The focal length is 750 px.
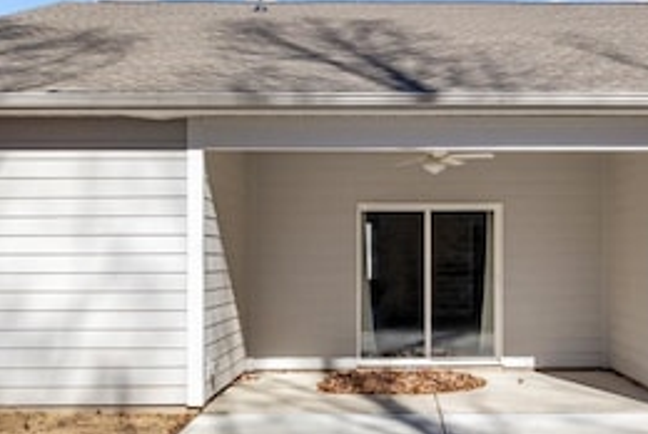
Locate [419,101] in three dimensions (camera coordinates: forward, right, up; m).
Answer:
(6.56, 0.86, 1.00)

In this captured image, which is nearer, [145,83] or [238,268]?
[145,83]

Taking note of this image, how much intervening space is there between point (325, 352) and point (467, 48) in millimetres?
4104

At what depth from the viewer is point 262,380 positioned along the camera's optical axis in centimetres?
883

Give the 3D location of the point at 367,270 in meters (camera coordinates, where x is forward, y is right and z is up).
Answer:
(9.59, 0.59, -0.70)

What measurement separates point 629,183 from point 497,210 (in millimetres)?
1731

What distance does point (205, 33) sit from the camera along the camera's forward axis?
374 inches

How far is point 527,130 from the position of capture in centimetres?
682

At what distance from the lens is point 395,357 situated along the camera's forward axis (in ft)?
31.1

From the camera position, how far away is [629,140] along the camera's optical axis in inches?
266

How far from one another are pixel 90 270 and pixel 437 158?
3.98 meters

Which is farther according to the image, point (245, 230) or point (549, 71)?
point (245, 230)

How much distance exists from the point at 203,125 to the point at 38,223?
1752 mm

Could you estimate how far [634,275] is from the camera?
8035mm

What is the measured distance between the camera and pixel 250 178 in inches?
381

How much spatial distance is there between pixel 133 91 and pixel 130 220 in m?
1.17

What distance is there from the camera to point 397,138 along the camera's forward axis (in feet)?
22.8

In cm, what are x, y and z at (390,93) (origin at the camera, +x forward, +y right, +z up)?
(660, 60, 106)

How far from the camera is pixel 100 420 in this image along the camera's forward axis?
22.3 feet

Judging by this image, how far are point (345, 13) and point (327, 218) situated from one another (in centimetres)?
313
